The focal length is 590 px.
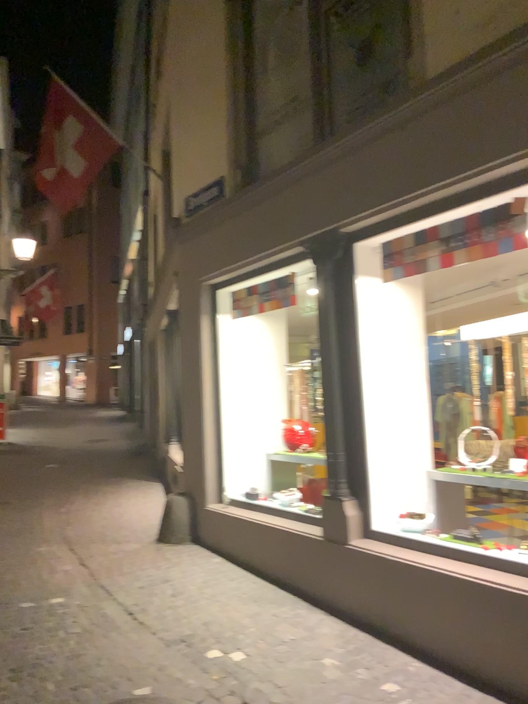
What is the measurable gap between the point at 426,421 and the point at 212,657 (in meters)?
2.30

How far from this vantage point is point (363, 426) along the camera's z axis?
433cm

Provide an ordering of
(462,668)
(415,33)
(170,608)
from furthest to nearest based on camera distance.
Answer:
1. (170,608)
2. (415,33)
3. (462,668)

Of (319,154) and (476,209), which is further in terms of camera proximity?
(319,154)

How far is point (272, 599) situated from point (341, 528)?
2.52 feet

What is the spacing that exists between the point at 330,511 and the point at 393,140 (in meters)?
2.66

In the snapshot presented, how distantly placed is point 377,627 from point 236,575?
4.68 ft

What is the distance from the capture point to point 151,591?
178 inches

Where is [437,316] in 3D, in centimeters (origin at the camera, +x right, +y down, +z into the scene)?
(140, -23, 470)

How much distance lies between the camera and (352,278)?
14.4 feet

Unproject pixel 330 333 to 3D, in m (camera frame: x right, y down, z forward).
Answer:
(0.52, -0.09, 4.53)

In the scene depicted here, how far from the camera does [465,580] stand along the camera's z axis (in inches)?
133

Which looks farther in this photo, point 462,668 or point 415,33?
point 415,33

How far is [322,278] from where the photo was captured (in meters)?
4.62

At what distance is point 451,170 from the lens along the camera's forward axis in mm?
3502

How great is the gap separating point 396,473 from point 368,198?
79.6 inches

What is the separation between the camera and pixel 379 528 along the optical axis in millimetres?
4344

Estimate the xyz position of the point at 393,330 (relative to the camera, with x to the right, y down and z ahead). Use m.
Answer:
(1.01, -0.11, 4.53)

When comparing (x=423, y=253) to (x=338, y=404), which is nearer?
(x=423, y=253)

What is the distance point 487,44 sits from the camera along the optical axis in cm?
327

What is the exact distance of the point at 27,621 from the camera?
3938 mm

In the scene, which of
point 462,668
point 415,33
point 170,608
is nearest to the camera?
point 462,668

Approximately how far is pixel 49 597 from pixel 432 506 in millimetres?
2917
